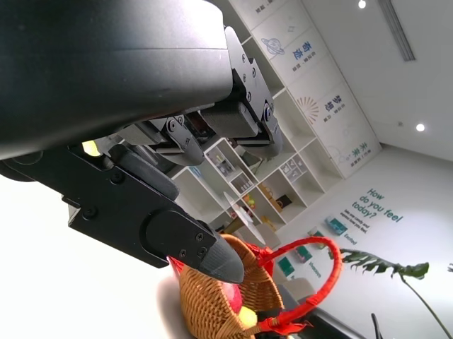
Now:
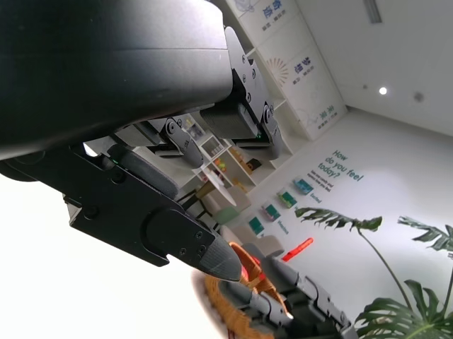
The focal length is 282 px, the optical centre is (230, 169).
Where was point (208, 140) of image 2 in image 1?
[238, 176]
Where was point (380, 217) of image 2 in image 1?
[426, 264]
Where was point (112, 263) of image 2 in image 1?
[137, 297]
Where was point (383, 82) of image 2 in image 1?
[420, 119]
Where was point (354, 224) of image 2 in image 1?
[396, 270]
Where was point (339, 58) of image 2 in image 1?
[371, 95]
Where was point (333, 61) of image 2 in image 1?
[364, 98]
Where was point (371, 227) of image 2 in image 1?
[417, 275]
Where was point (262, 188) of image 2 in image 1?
[292, 226]
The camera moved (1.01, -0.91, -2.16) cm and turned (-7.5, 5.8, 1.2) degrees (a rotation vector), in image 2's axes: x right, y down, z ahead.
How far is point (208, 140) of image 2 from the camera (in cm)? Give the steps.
Same point in image 1: (238, 176)
Lens distortion: small
Without the rotation = (238, 176) rotated by (7.5, -5.8, -1.2) degrees = (209, 139)
Disparity in x = 209 - 208 = 1 px, too small to triangulate
Depth by eye ~ 411.0 cm
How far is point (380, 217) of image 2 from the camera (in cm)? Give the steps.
Same point in image 1: (426, 264)
Lens distortion: small
Without the rotation = (426, 264) rotated by (7.5, -5.8, -1.2) degrees = (382, 217)
Disparity in x = 382 - 380 = 2 px, too small to triangulate
Depth by eye ~ 197.4 cm
